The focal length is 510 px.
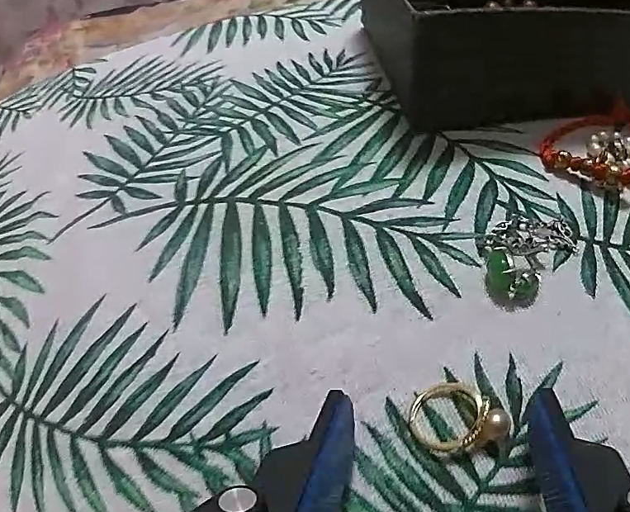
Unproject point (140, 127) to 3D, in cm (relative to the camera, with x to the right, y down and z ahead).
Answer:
(-9.3, -6.5, 24.9)

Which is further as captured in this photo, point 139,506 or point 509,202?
point 509,202

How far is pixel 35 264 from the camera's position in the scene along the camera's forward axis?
19.5cm

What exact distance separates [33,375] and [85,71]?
24.1 cm

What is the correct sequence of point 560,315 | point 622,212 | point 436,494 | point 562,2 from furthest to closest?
1. point 562,2
2. point 622,212
3. point 560,315
4. point 436,494

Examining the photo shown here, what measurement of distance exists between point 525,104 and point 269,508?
19.2cm

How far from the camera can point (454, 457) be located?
0.12 meters

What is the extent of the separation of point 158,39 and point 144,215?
19.2cm

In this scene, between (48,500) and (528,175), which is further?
(528,175)

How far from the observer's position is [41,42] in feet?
3.79

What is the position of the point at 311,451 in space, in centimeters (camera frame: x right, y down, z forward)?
(-0.2, 3.9, 9.7)

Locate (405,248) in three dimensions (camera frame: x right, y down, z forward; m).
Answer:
(0.031, -0.002, 0.170)

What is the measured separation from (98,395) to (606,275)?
0.17 metres

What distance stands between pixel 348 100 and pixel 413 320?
0.423 ft

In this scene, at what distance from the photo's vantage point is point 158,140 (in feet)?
0.78

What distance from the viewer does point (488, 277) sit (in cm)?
15.5

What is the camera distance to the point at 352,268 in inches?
6.60

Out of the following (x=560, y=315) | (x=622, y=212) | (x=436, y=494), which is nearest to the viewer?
(x=436, y=494)

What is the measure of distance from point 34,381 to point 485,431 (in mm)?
150

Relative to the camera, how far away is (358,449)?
0.417 ft

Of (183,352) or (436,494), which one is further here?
(183,352)

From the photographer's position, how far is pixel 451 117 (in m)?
0.20

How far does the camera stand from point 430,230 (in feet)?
0.57
